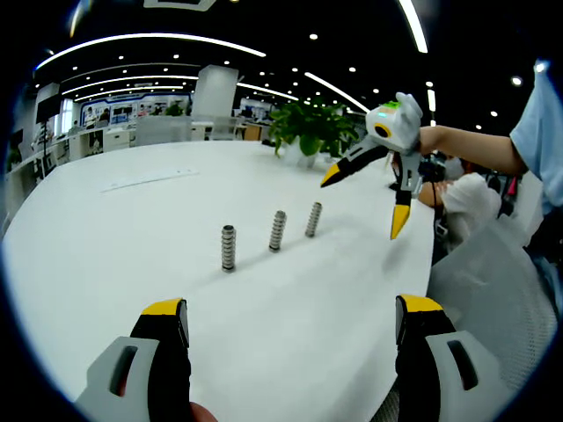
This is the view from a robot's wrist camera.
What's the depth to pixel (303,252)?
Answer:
26.5 cm
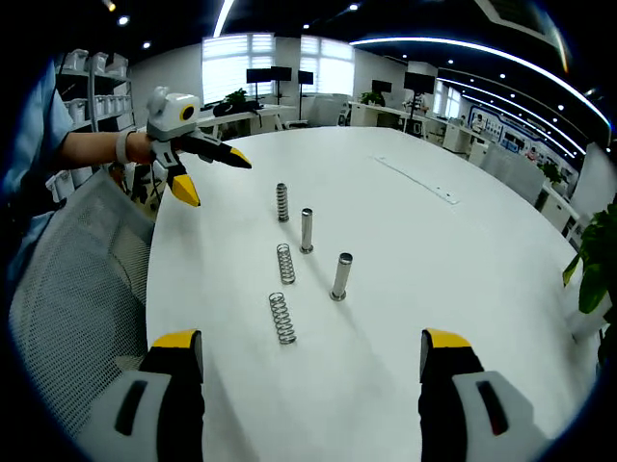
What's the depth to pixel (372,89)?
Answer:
418.5 cm
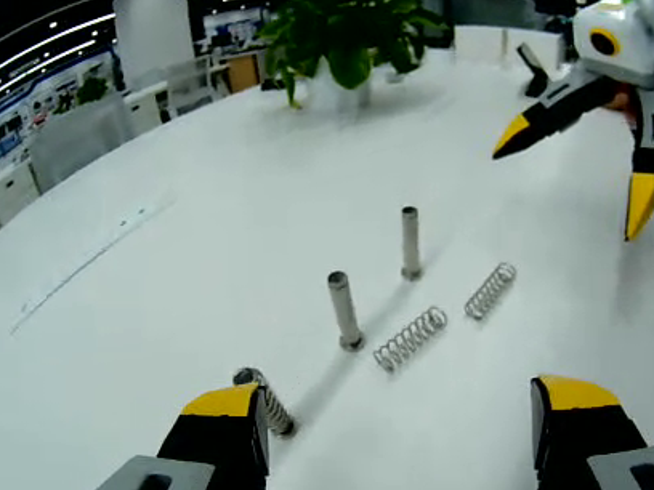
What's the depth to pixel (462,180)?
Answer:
36.5 cm
